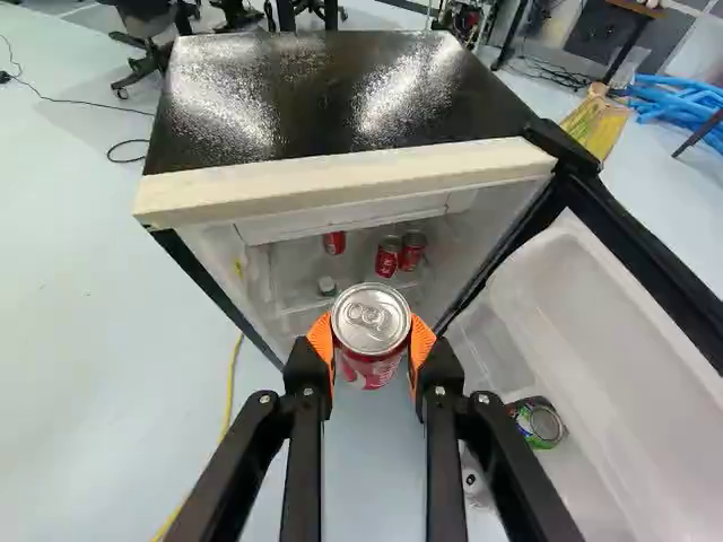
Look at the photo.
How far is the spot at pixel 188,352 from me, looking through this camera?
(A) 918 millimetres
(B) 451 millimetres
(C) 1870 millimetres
(A)
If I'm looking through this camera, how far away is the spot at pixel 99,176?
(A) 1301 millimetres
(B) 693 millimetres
(A)
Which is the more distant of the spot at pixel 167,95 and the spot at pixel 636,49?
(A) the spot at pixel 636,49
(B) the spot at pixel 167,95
(A)
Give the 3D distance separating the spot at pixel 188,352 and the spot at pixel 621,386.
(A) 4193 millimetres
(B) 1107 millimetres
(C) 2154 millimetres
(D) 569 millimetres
(B)
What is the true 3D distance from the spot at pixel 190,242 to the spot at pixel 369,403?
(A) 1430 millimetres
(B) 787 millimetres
(B)
